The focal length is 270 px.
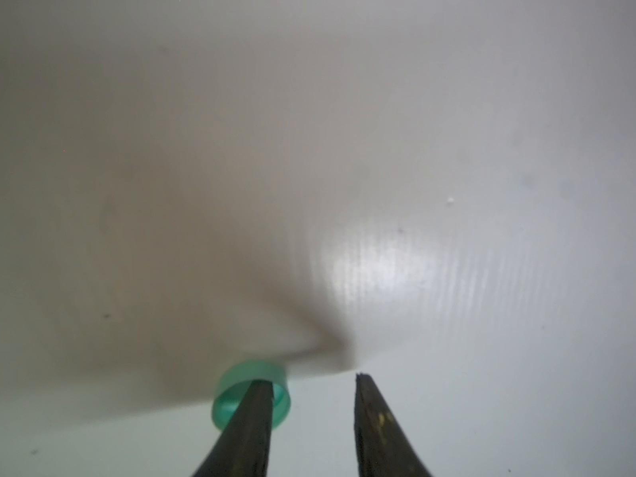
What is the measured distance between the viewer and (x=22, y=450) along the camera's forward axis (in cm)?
8.5

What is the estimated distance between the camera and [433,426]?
0.130 metres

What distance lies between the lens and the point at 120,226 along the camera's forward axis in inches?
2.70

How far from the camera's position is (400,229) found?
86 millimetres

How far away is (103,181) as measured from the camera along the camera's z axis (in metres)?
0.064

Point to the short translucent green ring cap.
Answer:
(253, 369)

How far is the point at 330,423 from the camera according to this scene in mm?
114

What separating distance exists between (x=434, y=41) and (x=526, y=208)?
0.062m

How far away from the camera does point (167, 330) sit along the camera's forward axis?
8.2 cm

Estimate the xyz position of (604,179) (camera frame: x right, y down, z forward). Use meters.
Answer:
(0.102, -0.020, 0.096)

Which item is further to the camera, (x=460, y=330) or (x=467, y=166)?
(x=460, y=330)

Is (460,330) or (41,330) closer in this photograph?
(41,330)

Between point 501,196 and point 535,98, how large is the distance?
2.8 cm

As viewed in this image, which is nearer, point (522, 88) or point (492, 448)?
point (522, 88)

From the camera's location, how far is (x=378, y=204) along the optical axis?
0.081 m

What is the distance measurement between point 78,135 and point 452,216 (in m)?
0.104

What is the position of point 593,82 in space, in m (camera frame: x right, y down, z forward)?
(0.083, -0.044, 0.082)

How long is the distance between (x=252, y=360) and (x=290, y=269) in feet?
0.115
